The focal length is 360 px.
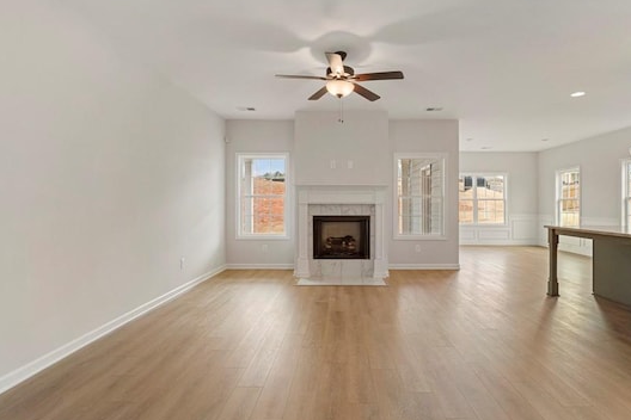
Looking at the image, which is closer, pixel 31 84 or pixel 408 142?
pixel 31 84

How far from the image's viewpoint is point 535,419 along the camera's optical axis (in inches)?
72.9

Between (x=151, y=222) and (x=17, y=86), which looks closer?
(x=17, y=86)

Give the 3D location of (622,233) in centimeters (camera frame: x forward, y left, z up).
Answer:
(333, -301, -23)

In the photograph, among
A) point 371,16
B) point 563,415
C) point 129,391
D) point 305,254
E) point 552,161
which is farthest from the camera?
point 552,161

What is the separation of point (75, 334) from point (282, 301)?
2046mm

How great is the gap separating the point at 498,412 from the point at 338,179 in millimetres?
4328

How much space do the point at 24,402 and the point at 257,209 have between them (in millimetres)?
4588

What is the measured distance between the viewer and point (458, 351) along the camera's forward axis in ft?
9.09

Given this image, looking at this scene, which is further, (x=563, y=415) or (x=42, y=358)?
(x=42, y=358)

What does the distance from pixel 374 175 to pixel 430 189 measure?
1.34 m

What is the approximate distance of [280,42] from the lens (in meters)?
3.33

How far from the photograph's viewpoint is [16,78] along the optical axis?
2.44m

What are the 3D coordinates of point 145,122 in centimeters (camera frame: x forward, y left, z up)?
(397, 181, 94)

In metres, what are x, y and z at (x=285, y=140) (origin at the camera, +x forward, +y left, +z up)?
(6.45, 0.53, 1.25)

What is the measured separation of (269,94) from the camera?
4967 millimetres

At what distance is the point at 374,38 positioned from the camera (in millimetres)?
3203

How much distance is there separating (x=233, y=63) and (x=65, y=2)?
1484 millimetres

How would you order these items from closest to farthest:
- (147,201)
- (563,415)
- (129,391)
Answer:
(563,415) → (129,391) → (147,201)

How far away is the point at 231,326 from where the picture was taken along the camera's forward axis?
11.5 feet

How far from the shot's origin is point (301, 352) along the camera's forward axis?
2.83 m

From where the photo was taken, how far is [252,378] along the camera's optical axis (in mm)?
2430

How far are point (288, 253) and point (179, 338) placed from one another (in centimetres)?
336
